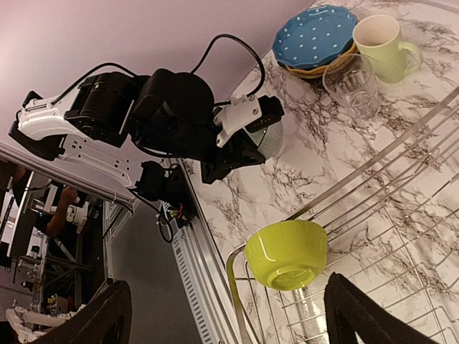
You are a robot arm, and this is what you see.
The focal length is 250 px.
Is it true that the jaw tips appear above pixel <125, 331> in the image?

Yes

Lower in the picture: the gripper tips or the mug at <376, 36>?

The gripper tips

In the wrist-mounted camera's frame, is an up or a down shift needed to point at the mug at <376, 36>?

Up

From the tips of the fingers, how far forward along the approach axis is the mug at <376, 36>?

32.6 centimeters

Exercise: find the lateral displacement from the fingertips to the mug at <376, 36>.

Right by 25.7 centimeters

